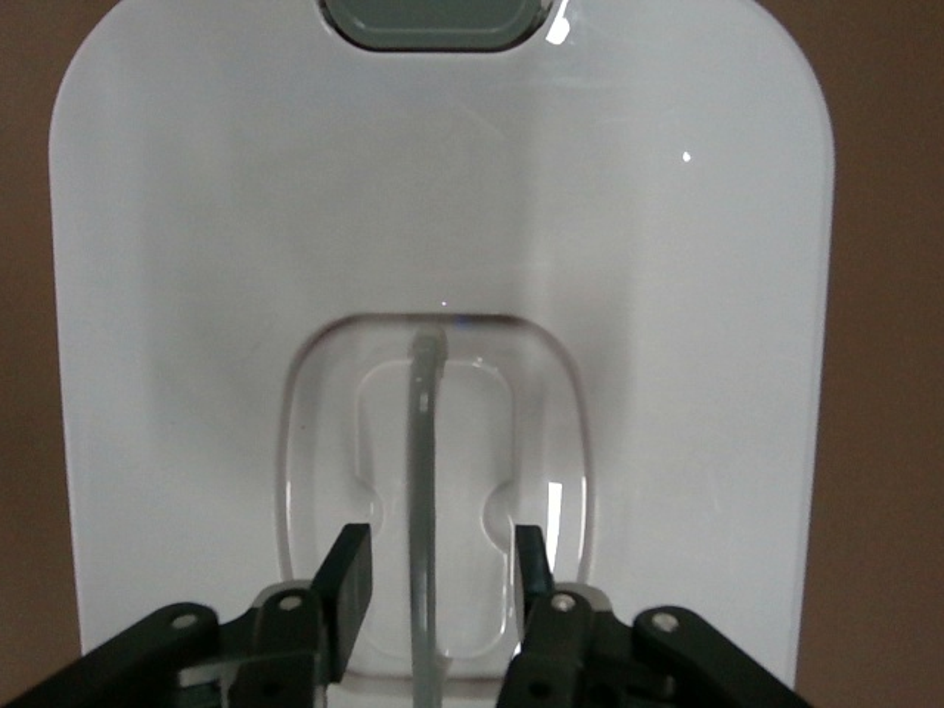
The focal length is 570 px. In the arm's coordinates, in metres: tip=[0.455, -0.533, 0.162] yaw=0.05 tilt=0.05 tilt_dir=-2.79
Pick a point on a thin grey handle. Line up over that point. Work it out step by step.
Thin grey handle: pixel (425, 444)
Going straight down, the gripper lands at: (450, 532)
Gap right in the image ≈ -0.007 m
Gap up in the image ≈ 0.031 m
Image right, in the arm's axes = (cos(yaw), sin(yaw)) = (cos(0.05), sin(0.05)) = (0.999, 0.050)
Image up, in the arm's axes = (-sin(yaw), cos(yaw)) = (-0.050, 0.999)
Move = gap right · image right + gap up · image up = -0.007 · (0.999, 0.050) + 0.031 · (-0.050, 0.999) = (-0.009, 0.031) m
New position = tip + move = (0.455, -0.533) + (-0.009, 0.031) = (0.446, -0.502) m
Length of the move = √((-0.009)² + 0.031²) = 0.032 m
Lined up before moving (within 0.02 m)? 0.032 ≥ 0.02, so no
